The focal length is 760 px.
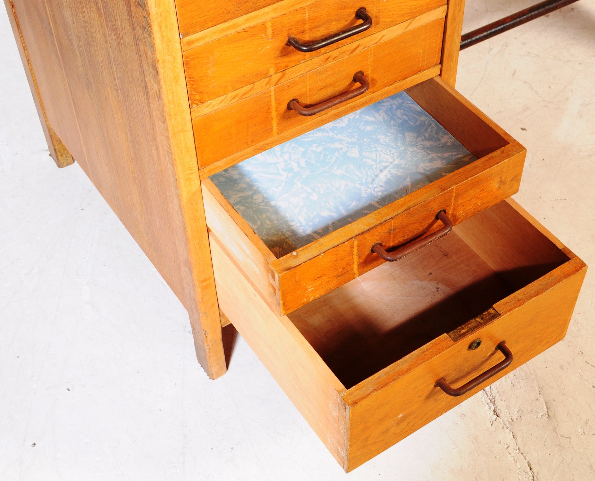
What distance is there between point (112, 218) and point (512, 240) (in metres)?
0.92

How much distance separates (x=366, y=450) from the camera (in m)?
1.12

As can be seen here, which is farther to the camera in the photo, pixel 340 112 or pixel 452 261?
pixel 452 261

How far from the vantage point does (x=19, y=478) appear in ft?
4.43

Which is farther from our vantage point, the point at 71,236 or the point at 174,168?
the point at 71,236

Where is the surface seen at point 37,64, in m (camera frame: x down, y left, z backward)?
(-0.36, 0.53, -1.54)

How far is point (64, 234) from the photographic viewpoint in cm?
174

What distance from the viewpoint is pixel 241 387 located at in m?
1.48

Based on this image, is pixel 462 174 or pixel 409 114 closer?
pixel 462 174

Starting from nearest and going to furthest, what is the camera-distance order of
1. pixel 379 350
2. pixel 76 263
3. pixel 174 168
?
pixel 174 168, pixel 379 350, pixel 76 263

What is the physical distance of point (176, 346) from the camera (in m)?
1.54

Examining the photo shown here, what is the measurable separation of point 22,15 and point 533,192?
1.19 m

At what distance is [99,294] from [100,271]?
0.06 metres

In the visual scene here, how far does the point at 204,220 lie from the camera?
1.18 metres

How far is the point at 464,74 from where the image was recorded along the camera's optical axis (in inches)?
82.1

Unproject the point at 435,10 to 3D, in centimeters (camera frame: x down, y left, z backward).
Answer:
(-37, -22, -121)

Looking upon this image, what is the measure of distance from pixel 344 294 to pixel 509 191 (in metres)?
0.40

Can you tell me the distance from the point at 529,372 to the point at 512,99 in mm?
842

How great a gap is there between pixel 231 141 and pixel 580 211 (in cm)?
99

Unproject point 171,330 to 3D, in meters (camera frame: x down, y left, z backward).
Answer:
(0.19, 0.26, -1.57)

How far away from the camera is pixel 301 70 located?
111 cm

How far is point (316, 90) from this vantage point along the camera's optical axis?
1.16 metres

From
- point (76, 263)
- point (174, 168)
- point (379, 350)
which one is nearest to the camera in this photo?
point (174, 168)
